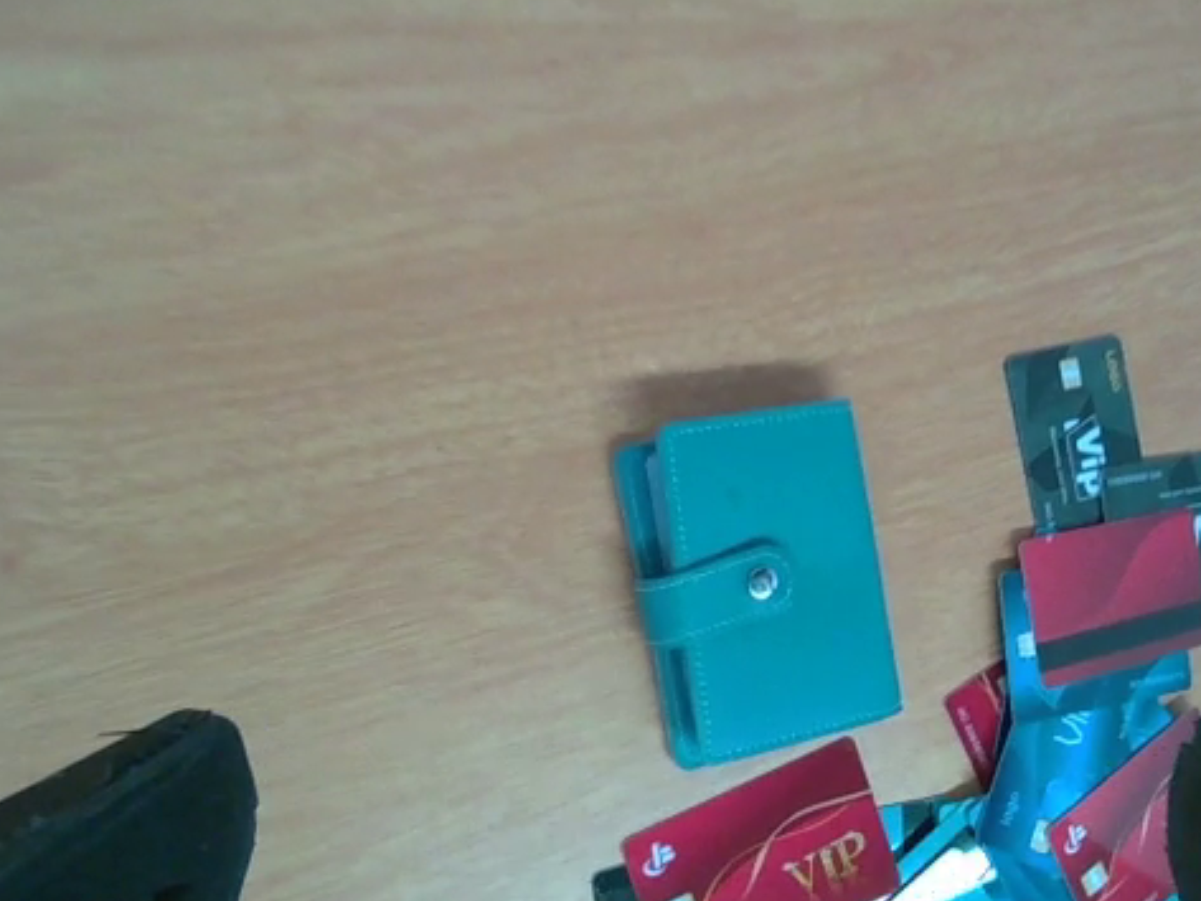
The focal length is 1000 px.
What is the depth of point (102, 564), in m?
0.262
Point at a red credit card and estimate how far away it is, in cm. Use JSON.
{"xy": [742, 876], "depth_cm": 31.7}
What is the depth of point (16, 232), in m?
0.259
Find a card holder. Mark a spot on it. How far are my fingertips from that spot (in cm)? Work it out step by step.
Where the fingertips would meet: pixel (709, 771), depth ~ 9.5 cm
Card holder: pixel (747, 521), depth ~ 30.5 cm
Ahead = object depth - fingertip depth = 30.5 - 9.5 = 21.0 cm
Right of the fingertips ~ 1.3 cm
Down from the fingertips ~ -0.2 cm
Distance = sqrt(ahead**2 + right**2 + down**2) = sqrt(21.0**2 + 1.3**2 + (-0.2)**2) = 21.0 cm
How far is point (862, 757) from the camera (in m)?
0.336
